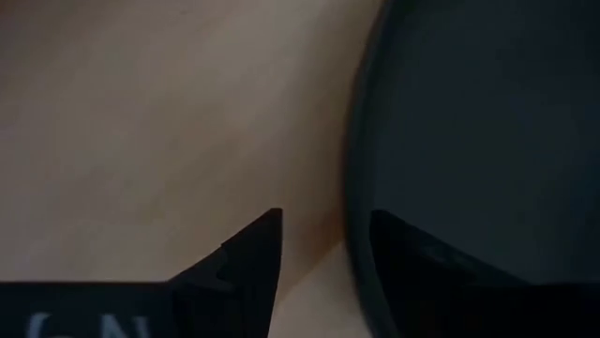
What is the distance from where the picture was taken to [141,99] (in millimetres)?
96

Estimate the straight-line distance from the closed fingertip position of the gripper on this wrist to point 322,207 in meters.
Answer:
0.02

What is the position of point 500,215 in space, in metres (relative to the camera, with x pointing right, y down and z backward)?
(0.097, 0.021, -0.147)

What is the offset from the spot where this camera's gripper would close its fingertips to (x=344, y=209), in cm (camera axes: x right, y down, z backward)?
(0.8, -0.3, -2.0)

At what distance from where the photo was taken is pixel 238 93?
107 mm

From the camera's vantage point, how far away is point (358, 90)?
124 mm

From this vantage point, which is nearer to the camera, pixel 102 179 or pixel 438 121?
pixel 102 179

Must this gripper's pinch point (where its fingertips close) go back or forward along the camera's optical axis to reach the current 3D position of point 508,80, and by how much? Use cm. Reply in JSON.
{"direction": "forward", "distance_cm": 3.1}

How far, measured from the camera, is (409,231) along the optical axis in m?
0.09

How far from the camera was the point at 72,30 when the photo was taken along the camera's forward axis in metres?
0.09

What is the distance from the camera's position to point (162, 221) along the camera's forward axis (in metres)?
0.10

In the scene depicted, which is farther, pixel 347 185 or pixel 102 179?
pixel 347 185

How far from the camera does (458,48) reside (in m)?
0.13

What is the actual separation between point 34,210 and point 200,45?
71 millimetres

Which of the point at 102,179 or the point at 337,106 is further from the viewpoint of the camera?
the point at 337,106

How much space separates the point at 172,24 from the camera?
9.7cm

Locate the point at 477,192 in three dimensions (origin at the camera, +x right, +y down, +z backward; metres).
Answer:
(0.082, 0.010, -0.142)

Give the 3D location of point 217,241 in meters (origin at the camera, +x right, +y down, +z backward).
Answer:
(-0.031, 0.026, -0.111)

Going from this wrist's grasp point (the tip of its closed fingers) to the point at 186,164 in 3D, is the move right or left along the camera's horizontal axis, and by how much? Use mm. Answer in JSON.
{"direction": "left", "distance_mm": 50}

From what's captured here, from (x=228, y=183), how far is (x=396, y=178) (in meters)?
0.07

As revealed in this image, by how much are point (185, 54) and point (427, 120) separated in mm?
99

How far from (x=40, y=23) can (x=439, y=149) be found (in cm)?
14.6

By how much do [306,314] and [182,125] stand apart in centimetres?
9.1

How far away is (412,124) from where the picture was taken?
0.13 metres

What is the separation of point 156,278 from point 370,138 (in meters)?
0.10
